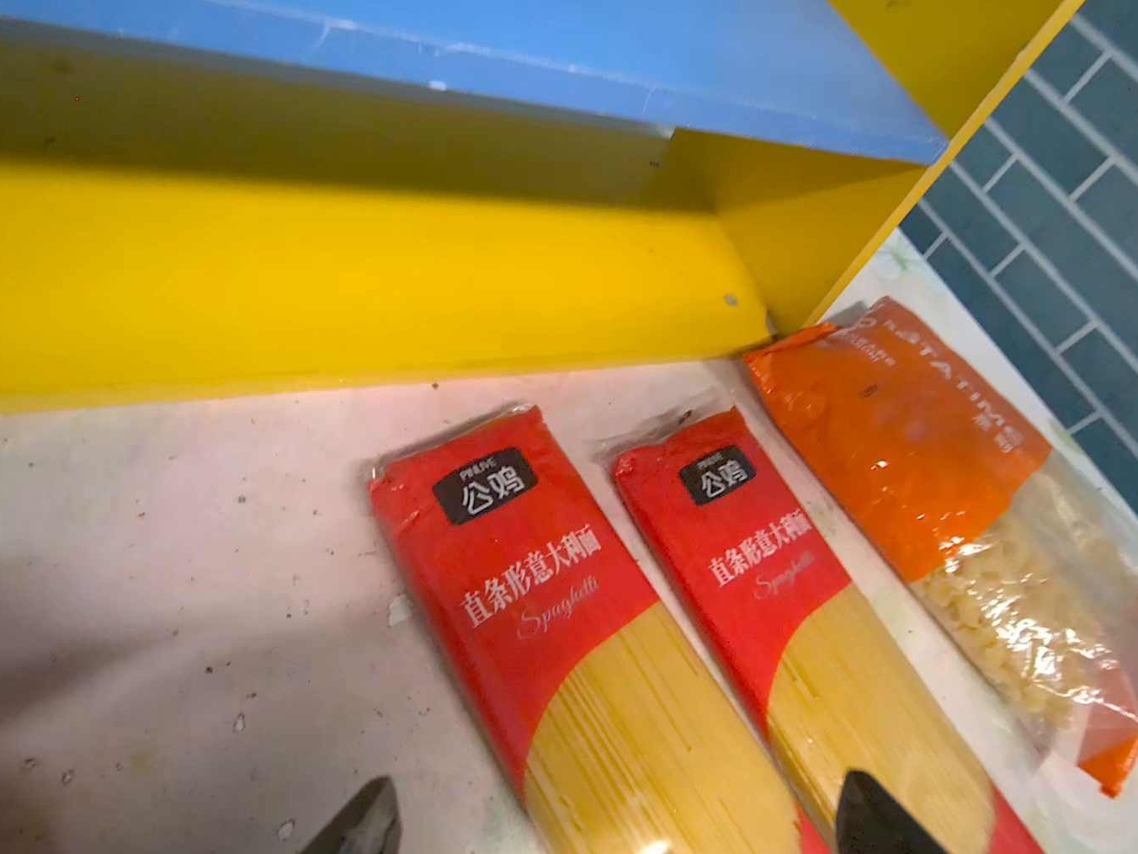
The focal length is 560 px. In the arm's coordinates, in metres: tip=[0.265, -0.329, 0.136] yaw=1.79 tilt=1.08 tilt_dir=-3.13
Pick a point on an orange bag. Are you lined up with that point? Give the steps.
Orange bag: at (1042, 580)
Going straight down, the gripper lands at: (471, 837)
Offset right in the image: about 0.276 m
Offset up in the image: about 0.109 m
Image right, in the arm's axes = (cos(yaw), sin(yaw)) = (cos(1.79), sin(1.79)) = (-0.217, 0.976)
Image up, in the arm's axes = (-sin(yaw), cos(yaw)) = (-0.976, -0.217)
Move = offset right * image right + offset up * image up = 0.276 * (-0.217, 0.976) + 0.109 * (-0.976, -0.217) = (-0.166, 0.246) m
Goal = tip + move = (0.265, -0.329) + (-0.166, 0.246) = (0.099, -0.083) m
Length of the move = sqrt((-0.166)^2 + 0.246^2) = 0.297 m
Lined up (within 0.02 m)? 0.297 >= 0.02, so no
